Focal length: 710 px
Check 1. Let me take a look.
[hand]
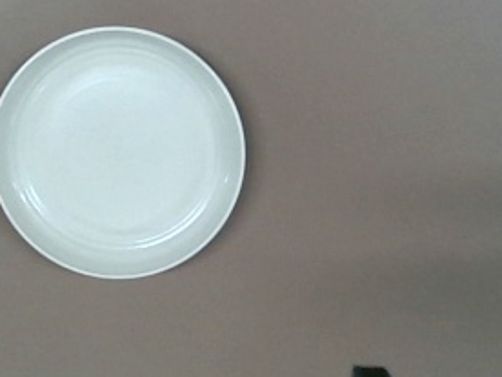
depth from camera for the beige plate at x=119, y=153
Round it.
~22 in
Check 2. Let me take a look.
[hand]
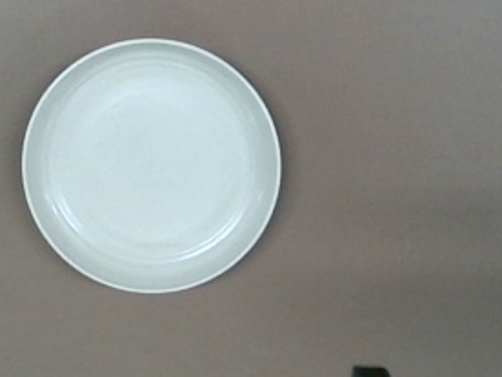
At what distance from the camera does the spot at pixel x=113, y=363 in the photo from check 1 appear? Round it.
~24 in
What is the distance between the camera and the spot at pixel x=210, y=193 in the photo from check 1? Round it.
~22 in
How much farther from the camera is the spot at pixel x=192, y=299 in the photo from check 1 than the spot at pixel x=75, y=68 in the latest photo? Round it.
3 in
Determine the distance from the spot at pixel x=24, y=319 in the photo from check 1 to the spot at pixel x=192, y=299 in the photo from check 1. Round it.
~6 in
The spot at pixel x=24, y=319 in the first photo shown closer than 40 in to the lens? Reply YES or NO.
YES
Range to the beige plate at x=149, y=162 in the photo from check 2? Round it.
~22 in
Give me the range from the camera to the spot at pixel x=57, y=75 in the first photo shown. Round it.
~21 in
